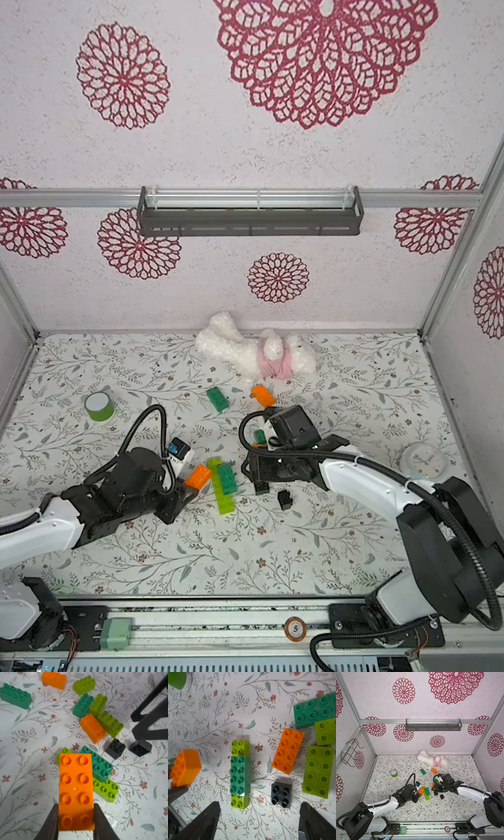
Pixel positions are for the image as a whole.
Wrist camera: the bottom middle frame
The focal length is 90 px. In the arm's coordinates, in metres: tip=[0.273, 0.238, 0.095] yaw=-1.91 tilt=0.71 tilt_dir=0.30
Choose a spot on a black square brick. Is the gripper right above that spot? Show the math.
Black square brick: at (280, 797)
Going straight down, the gripper lands at: (278, 791)
Gap right in the picture ≈ 0.003 m
Gap up in the picture ≈ -0.008 m
Picture right, in the arm's axes = (cos(yaw), sin(yaw)) = (cos(-1.91), sin(-1.91)) = (-0.333, -0.943)
Picture up, in the arm's axes = (-sin(yaw), cos(yaw)) = (0.943, -0.333)
Move = gap right * picture right + gap up * picture up = 0.003 * (-0.333, -0.943) + (-0.008) * (0.943, -0.333) = (-0.009, 0.000) m
Target = tip + move = (0.273, 0.238) + (-0.009, 0.000) = (0.264, 0.238) m
Distance to move = sqrt((-0.009)^2 + 0.000^2) = 0.009 m
Lined up (within 0.02 m)? 0.009 < 0.02, so yes
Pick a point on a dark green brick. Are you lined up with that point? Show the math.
Dark green brick: at (240, 773)
Going straight down, the gripper lands at: (278, 791)
Gap right in the picture ≈ -0.059 m
Gap up in the picture ≈ 0.026 m
Picture right, in the arm's axes = (cos(yaw), sin(yaw)) = (cos(-1.91), sin(-1.91)) = (-0.333, -0.943)
Picture up, in the arm's axes = (-sin(yaw), cos(yaw)) = (0.943, -0.333)
Move = gap right * picture right + gap up * picture up = -0.059 * (-0.333, -0.943) + 0.026 * (0.943, -0.333) = (0.044, 0.047) m
Target = tip + move = (0.273, 0.238) + (0.044, 0.047) = (0.317, 0.285) m
Distance to move = sqrt(0.044^2 + 0.047^2) = 0.064 m
Lined up (within 0.02 m)? 0.064 >= 0.02, so no
